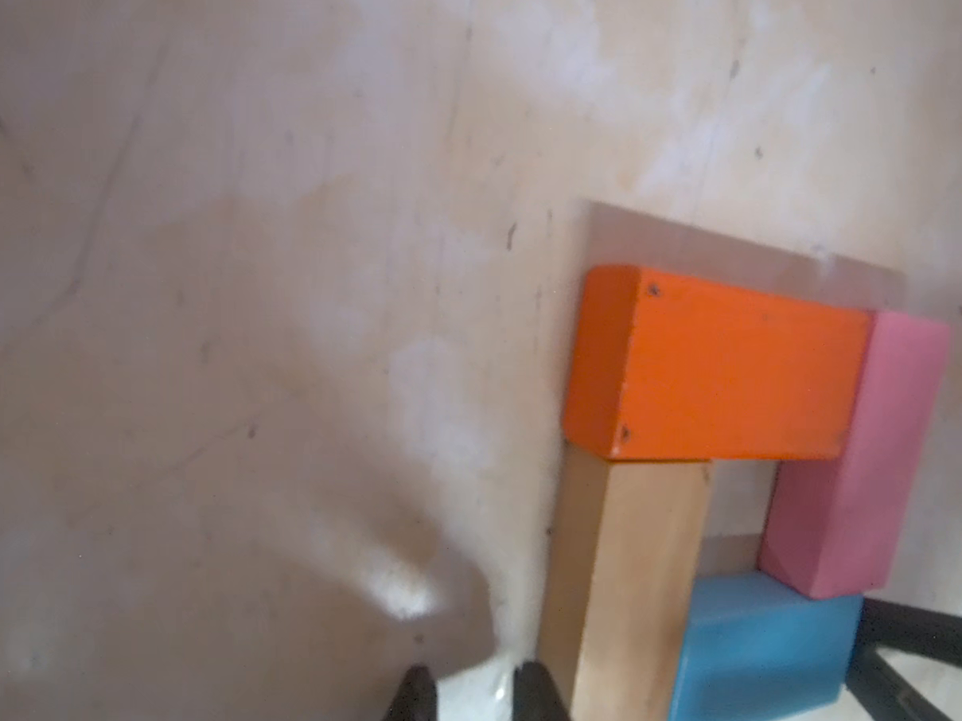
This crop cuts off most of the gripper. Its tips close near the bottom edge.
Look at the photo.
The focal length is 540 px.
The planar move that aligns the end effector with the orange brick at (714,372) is 1.6 inches right and 1.9 inches up.
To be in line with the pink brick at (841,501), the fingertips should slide 3.1 inches right.
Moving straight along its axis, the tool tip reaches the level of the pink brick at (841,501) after 1.2 inches.
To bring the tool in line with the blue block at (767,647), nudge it right.
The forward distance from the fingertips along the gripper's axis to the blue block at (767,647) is 0.7 inches.
